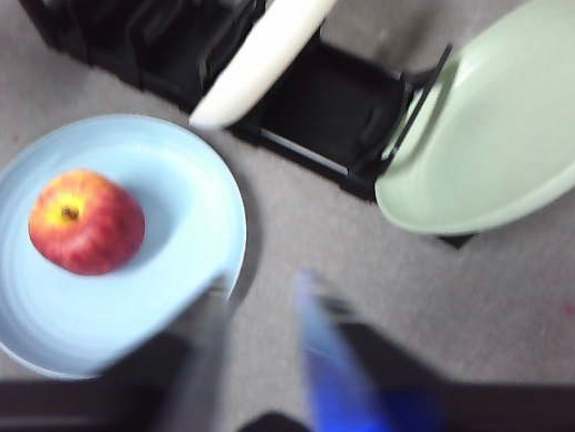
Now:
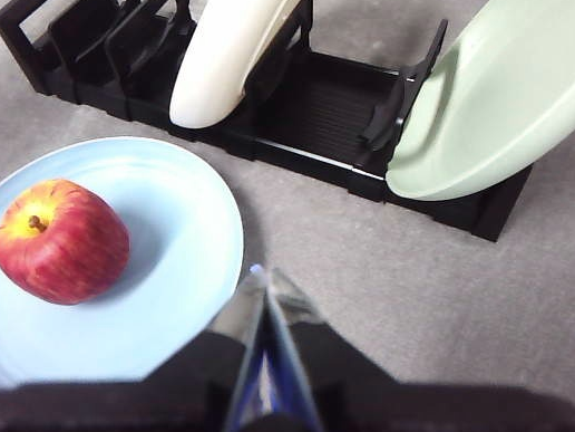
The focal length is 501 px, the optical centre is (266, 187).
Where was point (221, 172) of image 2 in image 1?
[226, 158]
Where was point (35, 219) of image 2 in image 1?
[66, 209]
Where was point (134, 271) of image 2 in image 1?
[147, 248]
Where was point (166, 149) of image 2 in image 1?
[179, 133]
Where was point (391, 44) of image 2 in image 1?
[397, 34]
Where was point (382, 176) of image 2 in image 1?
[372, 183]
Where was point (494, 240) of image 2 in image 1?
[458, 246]
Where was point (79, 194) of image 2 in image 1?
[106, 190]
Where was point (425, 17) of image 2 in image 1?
[433, 8]
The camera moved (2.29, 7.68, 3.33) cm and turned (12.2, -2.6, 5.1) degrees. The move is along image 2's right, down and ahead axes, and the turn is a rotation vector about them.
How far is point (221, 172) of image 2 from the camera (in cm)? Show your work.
Same point in image 1: (226, 158)
Lens distortion: small
Corrected for the turn = (226, 158) rotated by (-12.2, 2.6, -5.1) degrees = (251, 268)
Disparity in y = 268 - 172 = 96 px
Pixels from centre = 268 - 187 = 81 px
Depth = (focal length · move down - pixels from centre · move ahead) / disparity = (501 · 7.68 - 81 · 3.33) / 96 = (3847.68 - 269.73) / 96 = 3577.95 / 96 = 37.3 cm
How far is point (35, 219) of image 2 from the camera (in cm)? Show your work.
Same point in image 1: (66, 209)
Lens distortion: small
Corrected for the turn = (66, 209) rotated by (-12.2, 2.6, -5.1) degrees = (93, 334)
Disparity in y = 334 - 219 = 115 px
Pixels from centre = 334 - 187 = 147 px
Depth = (focal length · move down - pixels from centre · move ahead) / disparity = (501 · 7.68 - 147 · 3.33) / 115 = (3847.68 - 489.51) / 115 = 3358.17 / 115 = 29.2 cm
